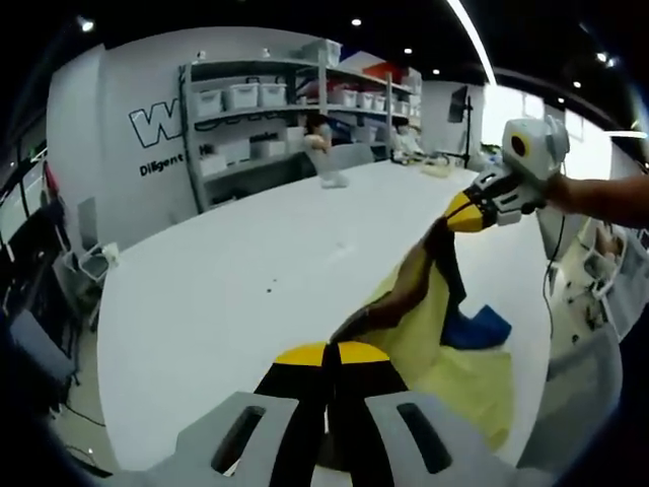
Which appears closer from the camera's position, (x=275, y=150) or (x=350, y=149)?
(x=350, y=149)

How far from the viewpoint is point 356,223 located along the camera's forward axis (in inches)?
26.58

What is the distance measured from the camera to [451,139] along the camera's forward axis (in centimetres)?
409.8

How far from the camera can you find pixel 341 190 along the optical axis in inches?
37.74

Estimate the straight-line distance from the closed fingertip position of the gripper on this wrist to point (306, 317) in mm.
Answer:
268

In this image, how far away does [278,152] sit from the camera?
7.177 feet

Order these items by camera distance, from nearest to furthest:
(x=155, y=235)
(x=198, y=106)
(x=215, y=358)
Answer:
1. (x=215, y=358)
2. (x=155, y=235)
3. (x=198, y=106)

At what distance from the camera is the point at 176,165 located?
181.0 cm

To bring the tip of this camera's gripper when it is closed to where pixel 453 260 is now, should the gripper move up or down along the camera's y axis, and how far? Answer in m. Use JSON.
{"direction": "up", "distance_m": 0.029}

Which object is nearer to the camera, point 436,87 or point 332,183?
point 332,183

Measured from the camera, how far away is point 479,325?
311 mm

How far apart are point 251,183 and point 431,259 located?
8.639 ft

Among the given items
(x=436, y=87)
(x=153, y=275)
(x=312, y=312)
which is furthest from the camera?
(x=436, y=87)

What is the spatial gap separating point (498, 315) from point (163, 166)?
2700 millimetres

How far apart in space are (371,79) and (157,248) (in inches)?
134.52

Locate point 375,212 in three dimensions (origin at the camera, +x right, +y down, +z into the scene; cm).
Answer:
(16.6, -10.7, 74.6)

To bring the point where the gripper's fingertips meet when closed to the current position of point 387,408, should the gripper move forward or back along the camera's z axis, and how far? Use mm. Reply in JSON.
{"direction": "back", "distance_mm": 75}

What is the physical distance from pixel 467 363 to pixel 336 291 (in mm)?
291

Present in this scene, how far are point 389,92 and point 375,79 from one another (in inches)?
14.60

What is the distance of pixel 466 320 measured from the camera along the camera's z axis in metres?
0.328

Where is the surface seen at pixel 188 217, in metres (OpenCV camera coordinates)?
(-1.638, -0.293, 2.115)

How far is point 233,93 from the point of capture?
143.3 centimetres

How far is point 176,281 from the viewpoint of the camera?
445mm

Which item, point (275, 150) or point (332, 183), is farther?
point (275, 150)

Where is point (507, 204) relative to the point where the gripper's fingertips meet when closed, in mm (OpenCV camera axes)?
(198, -92, 48)

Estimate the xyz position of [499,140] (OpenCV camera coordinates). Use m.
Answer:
(4.101, -2.454, 3.505)

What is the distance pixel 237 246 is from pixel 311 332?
1.185 ft
